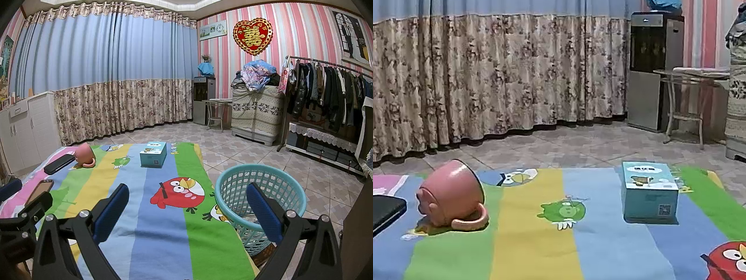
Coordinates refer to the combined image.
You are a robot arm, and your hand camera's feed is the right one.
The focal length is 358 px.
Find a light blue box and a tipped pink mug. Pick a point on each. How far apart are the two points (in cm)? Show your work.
Light blue box: pixel (650, 193), depth ~ 46.4 cm
Tipped pink mug: pixel (451, 199), depth ~ 43.3 cm
Difference across the image ~ 25.6 cm
Depth difference = 46.4 - 43.3 = 3.1 cm
Total distance = sqrt(difference across the image**2 + depth difference**2) = sqrt(25.6**2 + 3.1**2) = 25.8 cm
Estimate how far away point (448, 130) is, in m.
2.403
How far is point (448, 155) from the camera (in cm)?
234.7
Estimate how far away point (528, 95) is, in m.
2.749
